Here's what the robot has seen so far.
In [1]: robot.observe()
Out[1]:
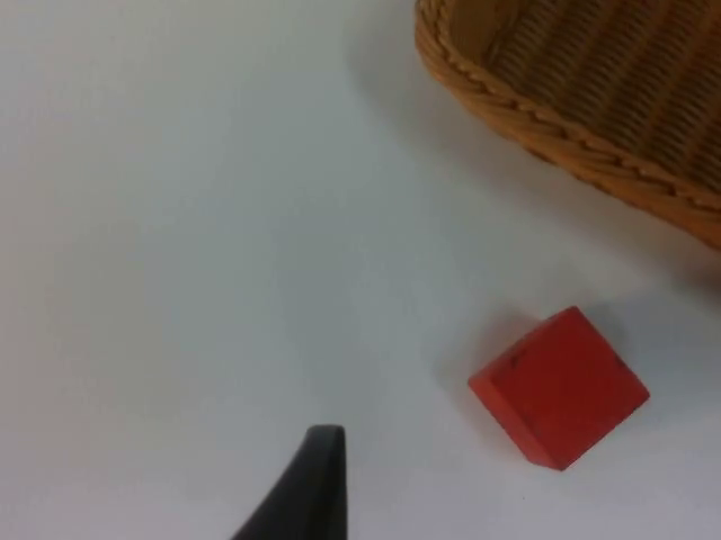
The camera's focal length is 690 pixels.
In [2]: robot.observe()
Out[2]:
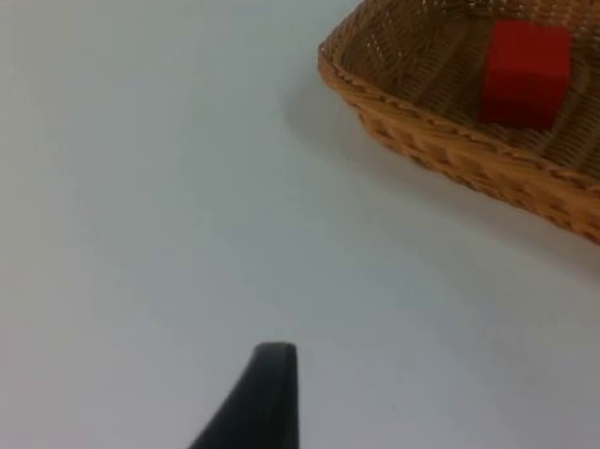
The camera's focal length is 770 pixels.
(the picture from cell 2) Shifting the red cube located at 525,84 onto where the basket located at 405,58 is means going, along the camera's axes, 6.7 cm left, 2.7 cm up and 7.0 cm forward.
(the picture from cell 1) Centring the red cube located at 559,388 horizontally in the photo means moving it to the left.
